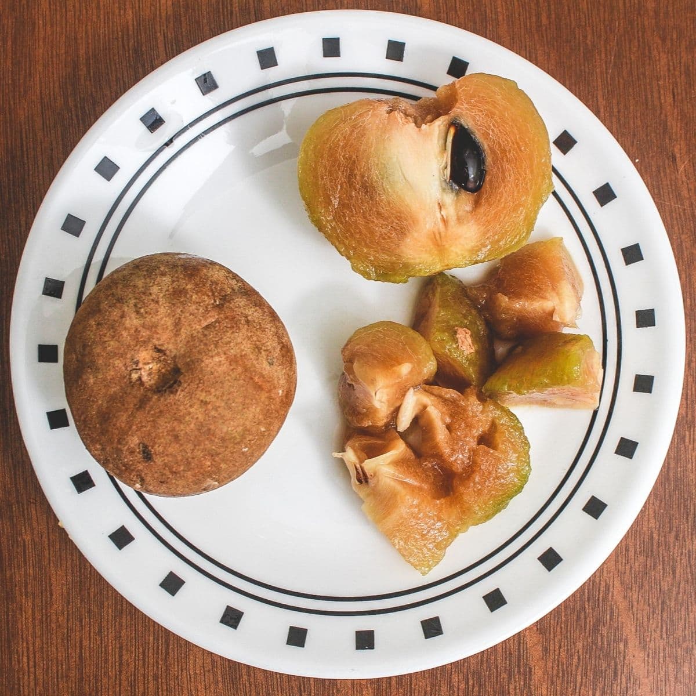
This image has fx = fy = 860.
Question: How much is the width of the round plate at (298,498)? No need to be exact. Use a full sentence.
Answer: The estimated width of the round plate at (298,498) is 180 mm.

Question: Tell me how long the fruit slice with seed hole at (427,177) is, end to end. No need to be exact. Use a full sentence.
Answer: The physical length of the fruit slice with seed hole at (427,177) comes to roughly 62 mm.

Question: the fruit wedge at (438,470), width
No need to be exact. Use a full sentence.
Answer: The real-world width of the fruit wedge at (438,470) is close to 47 mm.

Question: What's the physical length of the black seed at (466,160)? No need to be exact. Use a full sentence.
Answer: The estimate for the length of the black seed at (466,160) is 17 mm.

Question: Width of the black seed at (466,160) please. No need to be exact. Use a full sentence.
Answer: For the black seed at (466,160), the width is 9 mm.

